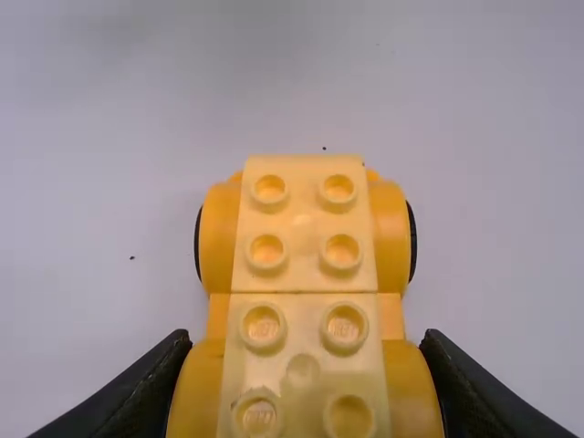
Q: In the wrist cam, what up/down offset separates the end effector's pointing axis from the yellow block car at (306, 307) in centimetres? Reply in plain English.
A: 2.4 centimeters up.
